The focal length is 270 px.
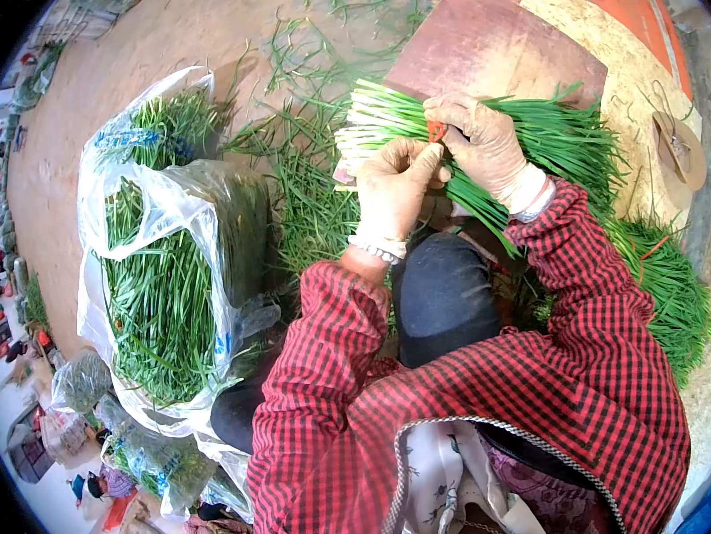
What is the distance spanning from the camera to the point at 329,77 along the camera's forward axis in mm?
616

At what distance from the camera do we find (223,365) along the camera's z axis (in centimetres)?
43.4

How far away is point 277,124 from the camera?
26.82 inches

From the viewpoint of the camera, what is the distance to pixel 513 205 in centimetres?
24.2

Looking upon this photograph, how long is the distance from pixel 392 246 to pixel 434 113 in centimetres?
14.9

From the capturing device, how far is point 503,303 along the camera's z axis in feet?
2.20

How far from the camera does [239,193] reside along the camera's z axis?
59.1cm

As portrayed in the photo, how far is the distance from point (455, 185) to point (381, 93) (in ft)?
0.48

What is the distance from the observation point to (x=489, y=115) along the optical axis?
0.677ft

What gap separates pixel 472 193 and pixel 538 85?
23.0 cm

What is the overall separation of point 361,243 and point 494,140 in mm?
166

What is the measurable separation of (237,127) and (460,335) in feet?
2.69

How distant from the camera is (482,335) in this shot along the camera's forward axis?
28.5 cm

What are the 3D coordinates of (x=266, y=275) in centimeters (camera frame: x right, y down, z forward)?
(-26.4, 2.6, 78.2)

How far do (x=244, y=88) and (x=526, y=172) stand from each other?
2.717 feet

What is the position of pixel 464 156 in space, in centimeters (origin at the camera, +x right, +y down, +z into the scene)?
(10.8, -11.2, 24.4)

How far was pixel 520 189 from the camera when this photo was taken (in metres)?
0.23

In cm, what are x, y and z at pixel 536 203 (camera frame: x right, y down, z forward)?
(18.1, -6.6, 22.7)
